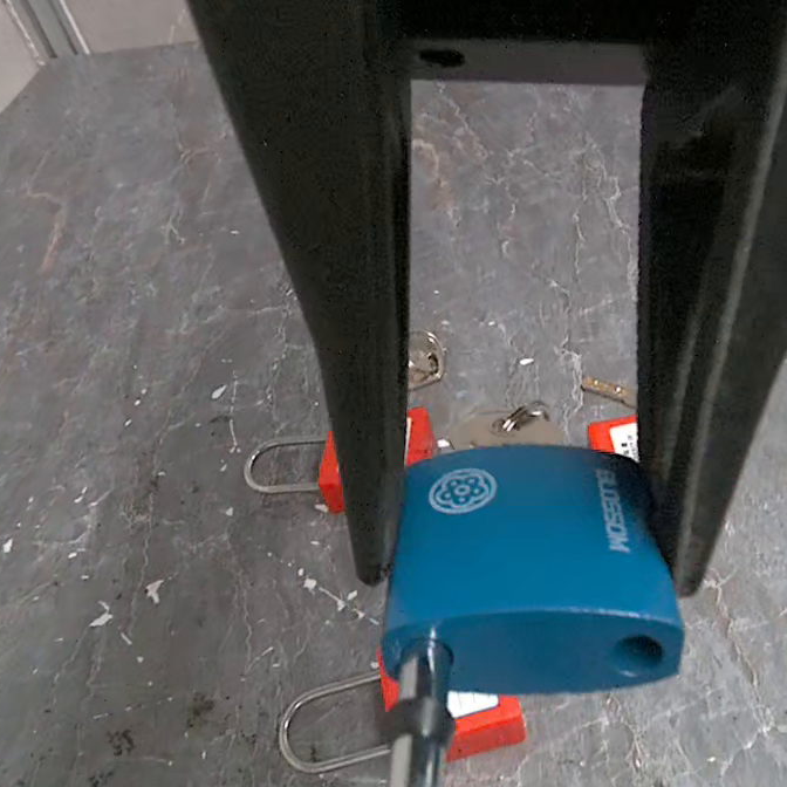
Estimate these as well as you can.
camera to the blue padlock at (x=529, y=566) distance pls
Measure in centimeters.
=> 9.9 cm, roughly.
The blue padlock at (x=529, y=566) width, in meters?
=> 0.035 m
